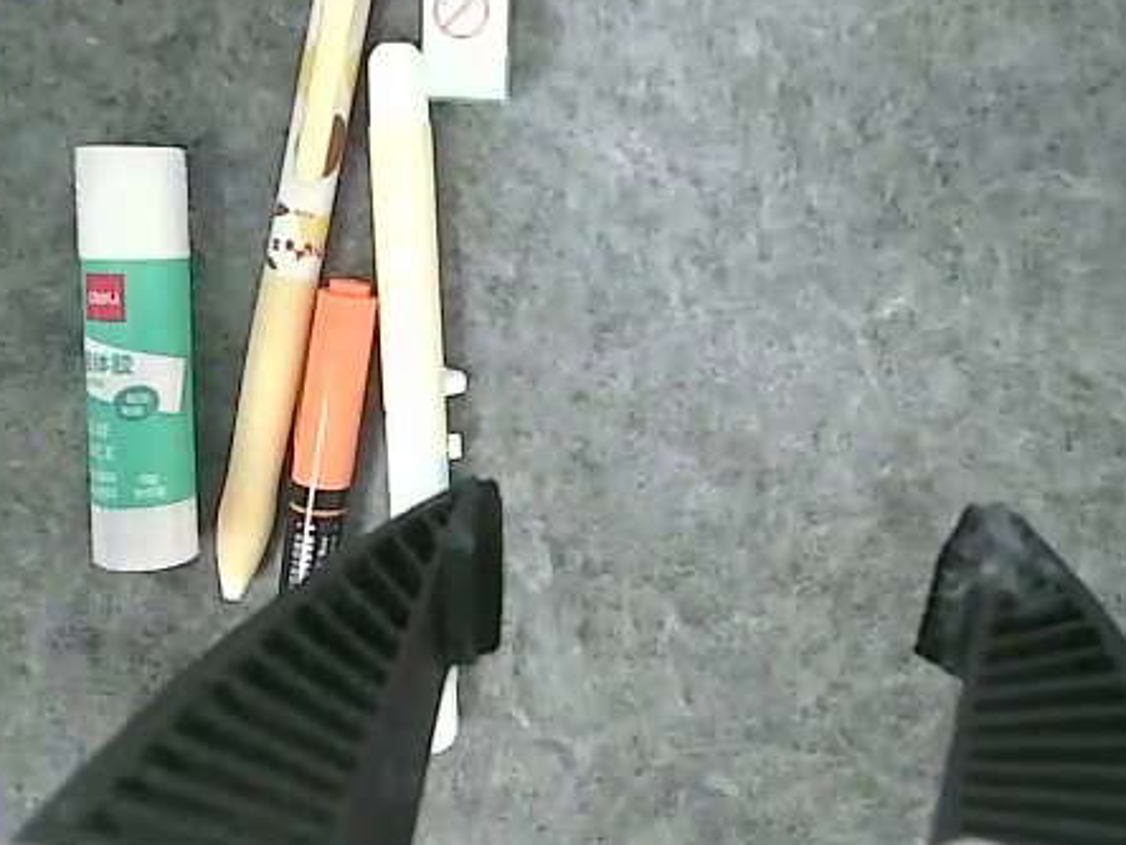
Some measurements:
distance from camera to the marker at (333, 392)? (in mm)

roughly 224 millimetres

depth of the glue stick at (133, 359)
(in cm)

roughly 21.7 centimetres

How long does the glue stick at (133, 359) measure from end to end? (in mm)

roughly 82 millimetres

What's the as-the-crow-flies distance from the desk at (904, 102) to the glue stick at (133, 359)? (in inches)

roughly 6.2 inches

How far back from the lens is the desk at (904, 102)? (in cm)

roughly 23.0 centimetres

